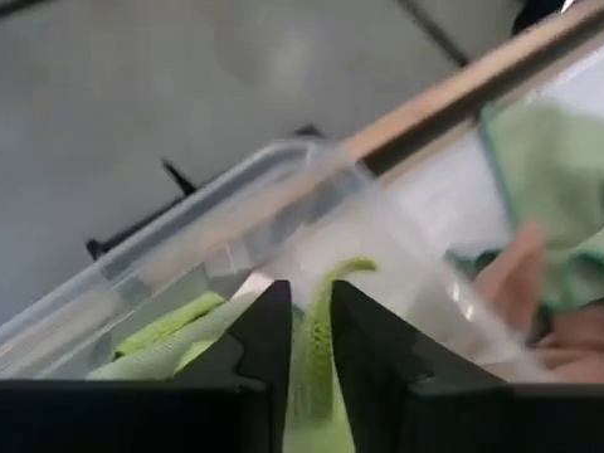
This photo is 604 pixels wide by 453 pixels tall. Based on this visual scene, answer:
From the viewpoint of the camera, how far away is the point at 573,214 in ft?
1.178

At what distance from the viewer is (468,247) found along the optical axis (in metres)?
0.363

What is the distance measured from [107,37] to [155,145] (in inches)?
18.74

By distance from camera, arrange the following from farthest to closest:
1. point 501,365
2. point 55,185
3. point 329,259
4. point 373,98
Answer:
point 373,98
point 55,185
point 329,259
point 501,365

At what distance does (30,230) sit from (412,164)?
120.5 centimetres

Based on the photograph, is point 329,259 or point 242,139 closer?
point 329,259

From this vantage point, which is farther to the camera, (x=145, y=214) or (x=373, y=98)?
(x=373, y=98)

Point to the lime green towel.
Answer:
[311,330]

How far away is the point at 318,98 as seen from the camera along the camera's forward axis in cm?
146.8

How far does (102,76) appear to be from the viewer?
136.5 cm

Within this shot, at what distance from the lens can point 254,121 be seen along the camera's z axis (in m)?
1.399

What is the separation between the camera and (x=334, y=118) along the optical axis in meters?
1.450

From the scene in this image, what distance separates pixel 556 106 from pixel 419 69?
1.274 metres

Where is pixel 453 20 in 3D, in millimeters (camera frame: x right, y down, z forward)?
(611, -832, 1682)

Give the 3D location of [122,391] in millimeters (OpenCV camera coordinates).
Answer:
(-15, 14, 33)

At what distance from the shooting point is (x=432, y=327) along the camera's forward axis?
0.195 m

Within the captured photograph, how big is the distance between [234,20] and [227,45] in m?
0.122

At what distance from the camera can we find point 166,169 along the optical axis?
1.298m
